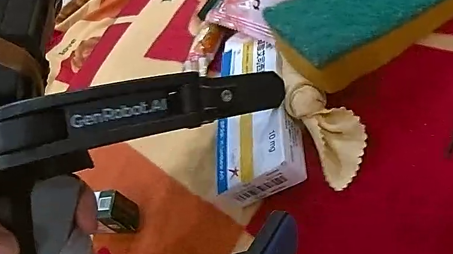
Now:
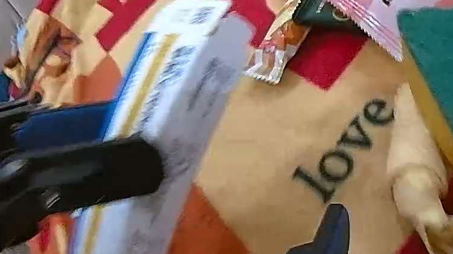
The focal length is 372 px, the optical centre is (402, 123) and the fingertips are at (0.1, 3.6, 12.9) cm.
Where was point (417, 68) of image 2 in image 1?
[282, 38]
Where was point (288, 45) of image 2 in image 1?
[207, 53]
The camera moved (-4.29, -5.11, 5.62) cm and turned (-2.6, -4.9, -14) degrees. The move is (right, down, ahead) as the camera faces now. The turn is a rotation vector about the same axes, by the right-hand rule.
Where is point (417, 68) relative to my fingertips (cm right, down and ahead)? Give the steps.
In image 1: (282, 38)
Lens distortion: too large to triangulate
Estimated depth ≈ 13.0 cm
Right of the camera = (x - centre x) × depth / focal length = (417 - 402) × 13.0 / 372 = 0.5 cm
Down from the camera = (y - centre y) × depth / focal length = (68 - 123) × 13.0 / 372 = -1.9 cm
Offset = (right, down, depth) - fingertips = (0.5, -1.9, 13.0) - (0.1, 3.6, 12.9) = (0.4, -5.5, 0.1) cm
Between the fingers? no
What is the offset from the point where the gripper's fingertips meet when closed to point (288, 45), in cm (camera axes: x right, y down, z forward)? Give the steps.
In image 1: (207, 53)
Lens distortion: too large to triangulate
Estimated depth ≈ 19.3 cm
Right of the camera ≈ -6.2 cm
Down from the camera ≈ -4.3 cm
Offset = (right, down, depth) - fingertips = (-6.2, -4.3, 19.3) - (0.1, 3.6, 12.9) = (-6.3, -7.9, 6.4) cm
Between the fingers? no
